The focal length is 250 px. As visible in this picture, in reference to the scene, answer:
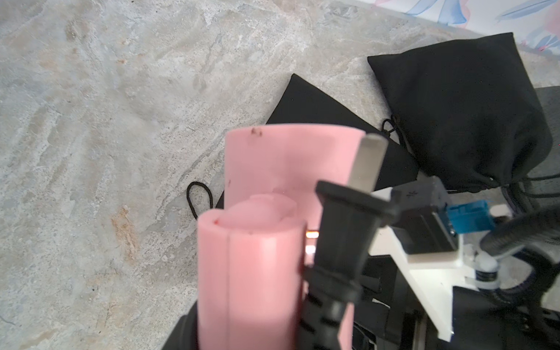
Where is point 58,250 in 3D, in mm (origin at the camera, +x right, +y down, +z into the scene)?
(-216, 69, 210)

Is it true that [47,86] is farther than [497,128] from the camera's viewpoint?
No

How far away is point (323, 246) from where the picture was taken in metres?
0.065

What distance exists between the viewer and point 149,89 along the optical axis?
29.1cm

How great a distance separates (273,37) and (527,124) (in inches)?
12.62

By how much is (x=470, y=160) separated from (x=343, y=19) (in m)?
0.279

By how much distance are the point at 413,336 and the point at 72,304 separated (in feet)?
0.923

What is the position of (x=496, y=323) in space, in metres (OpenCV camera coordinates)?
(0.125, 0.082, 0.159)

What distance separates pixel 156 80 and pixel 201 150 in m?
0.106

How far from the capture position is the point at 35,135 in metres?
0.235

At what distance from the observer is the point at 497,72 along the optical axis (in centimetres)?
34.7

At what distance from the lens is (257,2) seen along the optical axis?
0.391m

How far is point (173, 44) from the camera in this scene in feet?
1.056

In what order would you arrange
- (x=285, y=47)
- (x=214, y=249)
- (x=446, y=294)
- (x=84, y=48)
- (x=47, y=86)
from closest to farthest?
(x=214, y=249), (x=446, y=294), (x=47, y=86), (x=84, y=48), (x=285, y=47)

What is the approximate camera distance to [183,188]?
0.873 feet

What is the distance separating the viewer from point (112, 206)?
23.7cm

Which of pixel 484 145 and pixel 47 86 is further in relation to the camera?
pixel 484 145

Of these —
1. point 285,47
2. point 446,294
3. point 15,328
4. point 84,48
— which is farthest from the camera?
point 285,47

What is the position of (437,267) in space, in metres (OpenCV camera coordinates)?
(0.082, 0.046, 0.140)

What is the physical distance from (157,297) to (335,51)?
40.1 centimetres

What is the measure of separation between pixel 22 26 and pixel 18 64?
0.177 feet

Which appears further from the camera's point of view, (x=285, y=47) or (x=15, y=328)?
(x=285, y=47)

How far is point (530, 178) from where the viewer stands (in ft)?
1.272
